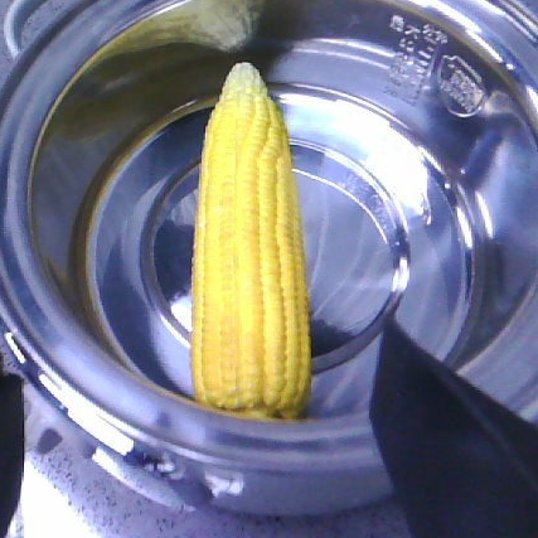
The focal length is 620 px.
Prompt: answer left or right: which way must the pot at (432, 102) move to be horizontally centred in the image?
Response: left

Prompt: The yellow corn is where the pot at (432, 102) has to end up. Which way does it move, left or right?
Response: left

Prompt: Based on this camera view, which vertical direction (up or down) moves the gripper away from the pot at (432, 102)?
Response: down

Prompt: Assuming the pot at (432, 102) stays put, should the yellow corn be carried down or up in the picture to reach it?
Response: up

